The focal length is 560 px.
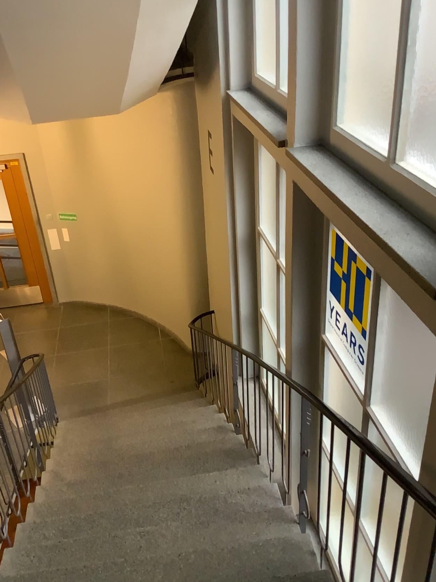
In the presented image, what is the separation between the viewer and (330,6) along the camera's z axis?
8.28 ft

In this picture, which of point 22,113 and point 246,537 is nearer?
point 246,537

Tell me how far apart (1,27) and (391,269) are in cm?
240

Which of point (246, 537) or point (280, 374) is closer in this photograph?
point (246, 537)

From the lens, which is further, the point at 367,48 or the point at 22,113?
the point at 22,113

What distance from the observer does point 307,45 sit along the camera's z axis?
263cm

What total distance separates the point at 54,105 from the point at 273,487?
3.26 m

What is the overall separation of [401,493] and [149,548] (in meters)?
1.83

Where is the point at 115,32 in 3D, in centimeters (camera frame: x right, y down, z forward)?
(-59, -149, 315)

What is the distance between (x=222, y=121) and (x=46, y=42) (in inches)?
76.0

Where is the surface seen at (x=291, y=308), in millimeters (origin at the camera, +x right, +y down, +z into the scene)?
(449, 108, 3433)

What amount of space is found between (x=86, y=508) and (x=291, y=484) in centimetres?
131

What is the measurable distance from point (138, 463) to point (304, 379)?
1.53 meters

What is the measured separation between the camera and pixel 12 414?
3.78 m

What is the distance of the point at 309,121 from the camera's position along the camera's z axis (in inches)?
110

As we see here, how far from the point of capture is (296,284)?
332 cm

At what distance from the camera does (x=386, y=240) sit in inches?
75.1

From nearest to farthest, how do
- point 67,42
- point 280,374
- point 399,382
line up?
point 399,382 → point 67,42 → point 280,374

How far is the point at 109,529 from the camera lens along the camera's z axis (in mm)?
3247

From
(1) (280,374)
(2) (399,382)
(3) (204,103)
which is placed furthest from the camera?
(3) (204,103)

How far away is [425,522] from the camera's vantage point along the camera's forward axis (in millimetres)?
1507

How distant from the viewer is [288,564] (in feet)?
8.72

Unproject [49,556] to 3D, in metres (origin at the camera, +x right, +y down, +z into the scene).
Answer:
(-0.90, 1.41, 3.01)
